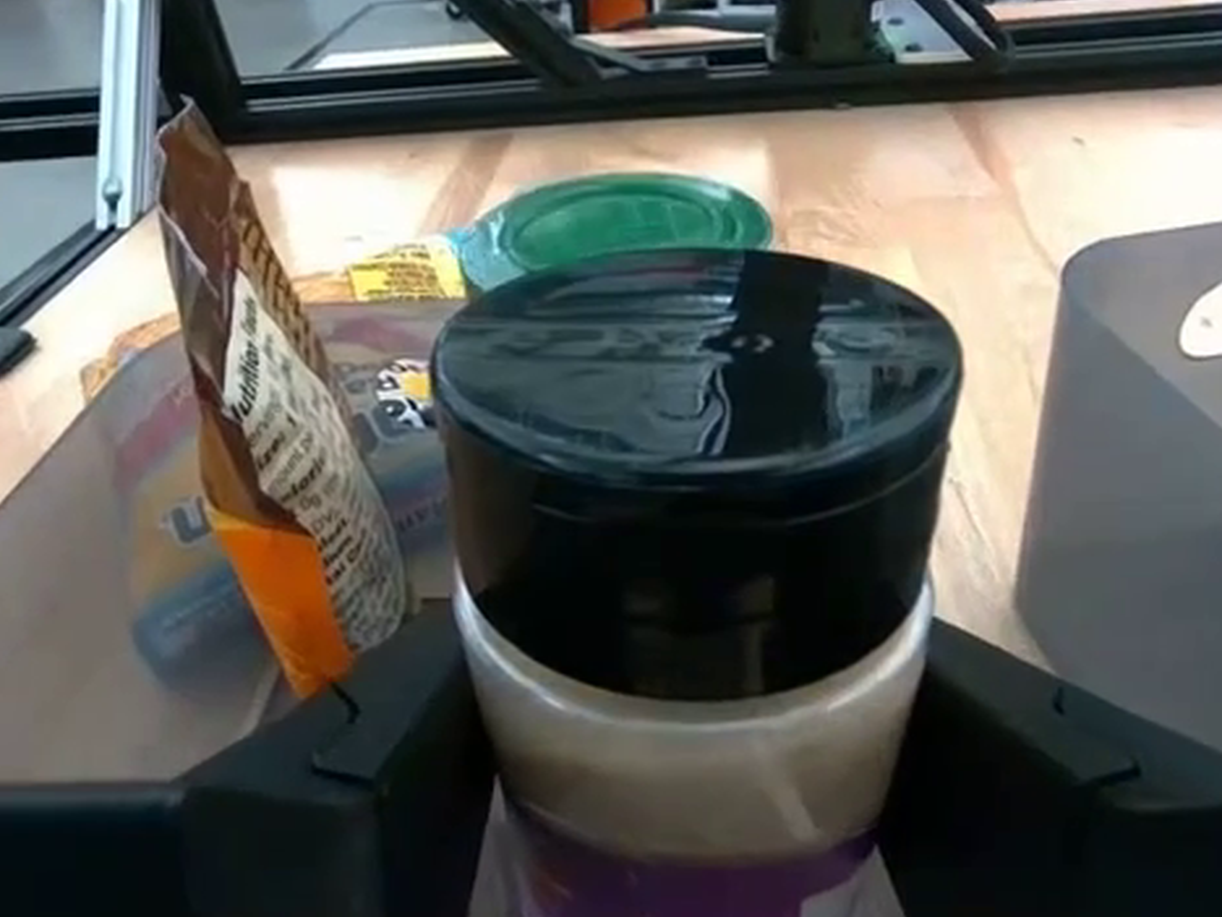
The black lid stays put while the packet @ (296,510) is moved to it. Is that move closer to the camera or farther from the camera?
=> closer
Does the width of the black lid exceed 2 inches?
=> no
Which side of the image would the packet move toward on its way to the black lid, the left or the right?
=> right
